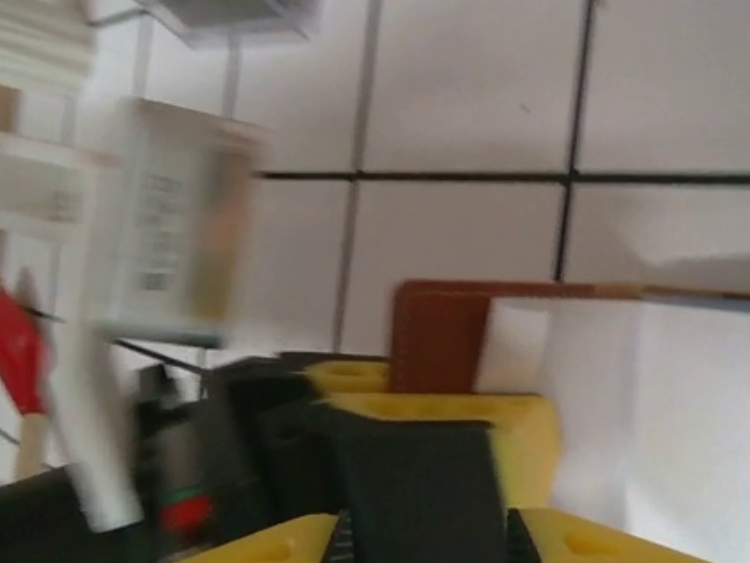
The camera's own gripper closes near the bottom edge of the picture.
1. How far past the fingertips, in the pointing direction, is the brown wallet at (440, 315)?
3.5 inches.
